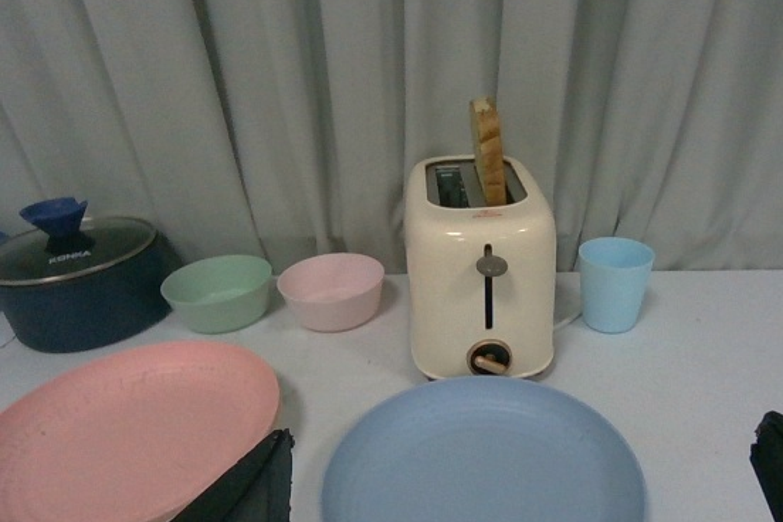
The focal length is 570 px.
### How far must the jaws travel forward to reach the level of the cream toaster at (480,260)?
33 cm

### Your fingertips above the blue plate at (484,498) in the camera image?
yep

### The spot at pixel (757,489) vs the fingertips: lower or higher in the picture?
lower

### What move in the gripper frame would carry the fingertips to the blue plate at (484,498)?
right by 1 cm / down by 26 cm / forward by 21 cm

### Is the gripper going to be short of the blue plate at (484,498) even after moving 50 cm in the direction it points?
nope

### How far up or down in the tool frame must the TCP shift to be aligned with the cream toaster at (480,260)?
down by 12 cm

